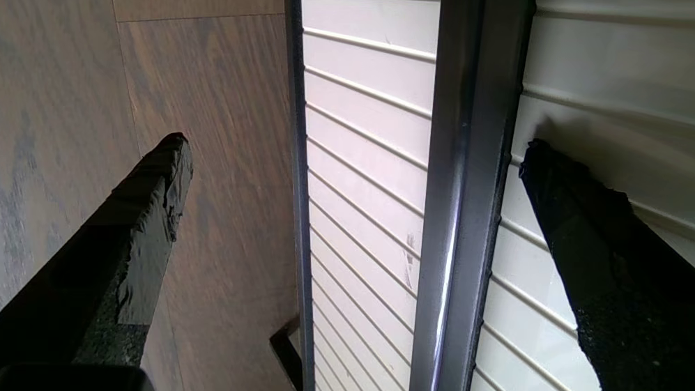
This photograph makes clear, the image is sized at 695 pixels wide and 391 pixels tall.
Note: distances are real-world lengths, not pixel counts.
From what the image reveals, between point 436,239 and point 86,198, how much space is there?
29.3 cm

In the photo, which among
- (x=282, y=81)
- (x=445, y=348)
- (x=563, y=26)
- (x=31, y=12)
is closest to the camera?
(x=563, y=26)

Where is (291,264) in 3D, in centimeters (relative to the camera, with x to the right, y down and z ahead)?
(-6.0, 7.2, 46.6)

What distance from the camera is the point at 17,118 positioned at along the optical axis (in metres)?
0.291

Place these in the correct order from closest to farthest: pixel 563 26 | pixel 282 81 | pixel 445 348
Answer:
pixel 563 26 → pixel 445 348 → pixel 282 81

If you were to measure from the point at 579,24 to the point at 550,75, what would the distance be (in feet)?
0.048

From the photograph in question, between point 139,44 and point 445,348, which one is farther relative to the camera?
point 139,44

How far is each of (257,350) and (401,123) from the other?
389mm

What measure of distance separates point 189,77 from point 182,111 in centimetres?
2.8

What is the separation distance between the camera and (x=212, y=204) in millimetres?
393

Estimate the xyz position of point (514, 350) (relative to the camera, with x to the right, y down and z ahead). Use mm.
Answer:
(57, 53, 157)

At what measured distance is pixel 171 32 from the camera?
0.320 meters

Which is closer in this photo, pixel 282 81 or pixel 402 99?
pixel 402 99

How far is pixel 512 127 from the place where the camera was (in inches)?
5.26

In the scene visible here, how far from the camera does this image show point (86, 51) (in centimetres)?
29.7

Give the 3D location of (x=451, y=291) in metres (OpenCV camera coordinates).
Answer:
(0.037, 0.035, 0.166)

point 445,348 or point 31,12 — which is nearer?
point 445,348

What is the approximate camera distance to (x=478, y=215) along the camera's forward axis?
0.148 m

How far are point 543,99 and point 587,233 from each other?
0.134 feet

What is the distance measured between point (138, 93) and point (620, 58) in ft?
1.038

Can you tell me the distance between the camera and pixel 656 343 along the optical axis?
3.17 inches

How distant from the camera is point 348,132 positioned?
22.7cm

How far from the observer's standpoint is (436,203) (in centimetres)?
15.8
